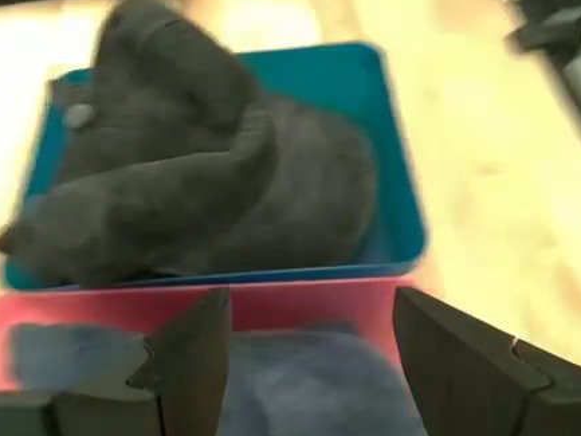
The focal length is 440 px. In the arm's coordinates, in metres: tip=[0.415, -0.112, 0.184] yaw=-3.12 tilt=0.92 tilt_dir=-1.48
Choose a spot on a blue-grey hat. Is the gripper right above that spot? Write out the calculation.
Blue-grey hat: at (299, 396)
Where the gripper would land: (322, 408)
Gap right in the picture ≈ -0.011 m
Gap up in the picture ≈ 0.005 m
Picture right, in the arm's axes = (cos(yaw), sin(yaw)) = (cos(-3.12), sin(-3.12)) = (-1.000, -0.022)
Picture up, in the arm's axes = (-sin(yaw), cos(yaw)) = (0.022, -1.000)
Move = gap right * picture right + gap up * picture up = -0.011 * (-1.000, -0.022) + 0.005 * (0.022, -1.000) = (0.011, -0.005) m
Target = tip + move = (0.415, -0.112) + (0.011, -0.005) = (0.426, -0.117) m
Distance to move = sqrt(0.011^2 + (-0.005)^2) = 0.012 m
Lined up (within 0.02 m)? 0.012 < 0.02, so yes
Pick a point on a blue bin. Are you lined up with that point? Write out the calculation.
Blue bin: at (400, 177)
Where the gripper would land: (322, 408)
Gap right in the picture ≈ 0.059 m
Gap up in the picture ≈ 0.141 m
Picture right, in the arm's axes = (cos(yaw), sin(yaw)) = (cos(-3.12), sin(-3.12)) = (-1.000, -0.022)
Picture up, in the arm's axes = (-sin(yaw), cos(yaw)) = (0.022, -1.000)
Move = gap right * picture right + gap up * picture up = 0.059 * (-1.000, -0.022) + 0.141 * (0.022, -1.000) = (-0.056, -0.142) m
Target = tip + move = (0.415, -0.112) + (-0.056, -0.142) = (0.359, -0.254) m
Distance to move = sqrt((-0.056)^2 + (-0.142)^2) = 0.153 m
Lined up (within 0.02 m)? 0.153 >= 0.02, so no
